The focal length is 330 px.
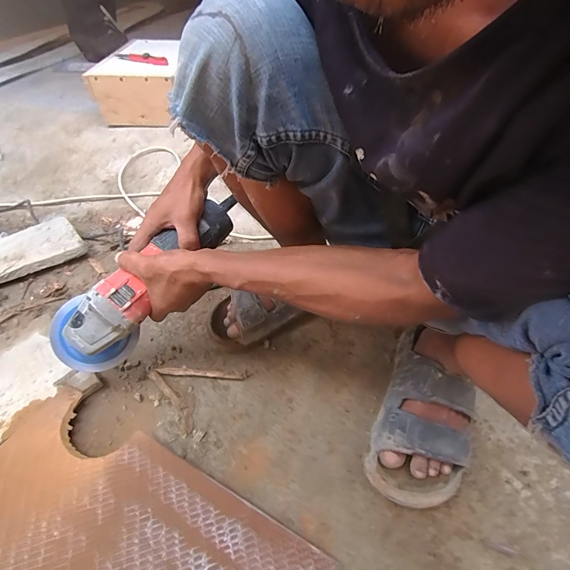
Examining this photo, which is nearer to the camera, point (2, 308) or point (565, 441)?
point (565, 441)

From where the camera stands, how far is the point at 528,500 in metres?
0.396

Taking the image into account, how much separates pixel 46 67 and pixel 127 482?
156.8 cm

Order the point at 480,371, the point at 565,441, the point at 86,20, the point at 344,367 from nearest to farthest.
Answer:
the point at 565,441 < the point at 480,371 < the point at 344,367 < the point at 86,20

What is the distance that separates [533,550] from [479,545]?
0.191 feet

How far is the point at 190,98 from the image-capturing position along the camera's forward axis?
0.767 ft

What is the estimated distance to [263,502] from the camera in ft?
1.260

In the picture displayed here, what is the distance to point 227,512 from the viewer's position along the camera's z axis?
362 mm

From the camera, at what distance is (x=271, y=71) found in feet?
0.713

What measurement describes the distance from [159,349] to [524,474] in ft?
1.762

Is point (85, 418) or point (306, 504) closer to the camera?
point (306, 504)

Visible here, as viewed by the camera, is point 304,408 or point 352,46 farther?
point 304,408

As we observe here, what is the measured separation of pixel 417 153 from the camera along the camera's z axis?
192 millimetres

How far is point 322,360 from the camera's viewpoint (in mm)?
523

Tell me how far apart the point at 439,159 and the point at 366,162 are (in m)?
0.059

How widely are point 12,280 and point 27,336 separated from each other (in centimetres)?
16.8

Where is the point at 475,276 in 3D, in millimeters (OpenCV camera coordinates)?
(113, -5, 194)

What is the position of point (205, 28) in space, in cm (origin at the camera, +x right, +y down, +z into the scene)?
(-5.3, -17.1, 21.8)

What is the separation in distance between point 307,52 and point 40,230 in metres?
0.706

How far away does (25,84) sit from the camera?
1.126 meters

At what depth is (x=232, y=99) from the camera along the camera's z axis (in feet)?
0.752

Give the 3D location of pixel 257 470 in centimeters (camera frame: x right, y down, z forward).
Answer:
(-3.4, 23.1, 40.8)

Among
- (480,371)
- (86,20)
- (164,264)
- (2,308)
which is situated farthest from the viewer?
(86,20)
